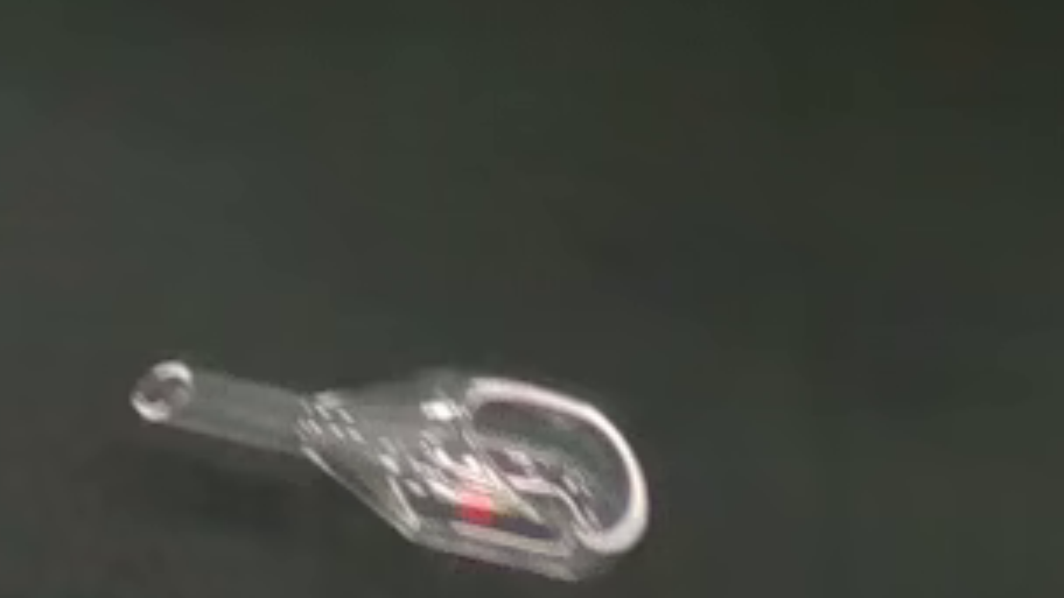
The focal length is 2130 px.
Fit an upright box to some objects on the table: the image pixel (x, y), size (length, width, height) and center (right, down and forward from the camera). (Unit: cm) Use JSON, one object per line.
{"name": "clear plastic scoop", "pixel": [526, 477], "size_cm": [10.6, 2.7, 2.2], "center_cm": [-2.8, 3.0, 44.6]}

